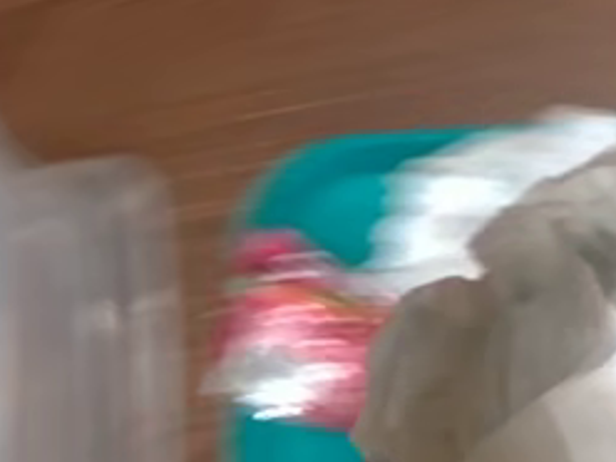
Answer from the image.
**Could you work out the distance between the spot at (60,140) and the spot at (500,6)? I need it in cm.**
21.2

**Camera-to-spot at (60,140) range? I need it in cm.**
39.3

**At what distance from the camera does the spot at (500,6) appear? I need it in cm.**
34.4

**Compute the depth of the spot at (147,100) in camera coordinates. I need it in cm.**
38.5

**Let me know the depth of the spot at (194,239). I need it in cm.**
36.4

**how far the spot at (194,239) from the spot at (294,140)
I need it in cm.**
6.2

**Looking at this photo, what's the depth of the spot at (117,284)? I need it in cm.**
37.0

**Could you estimate how far the spot at (147,286) is from the camera? I need it in cm.**
36.6

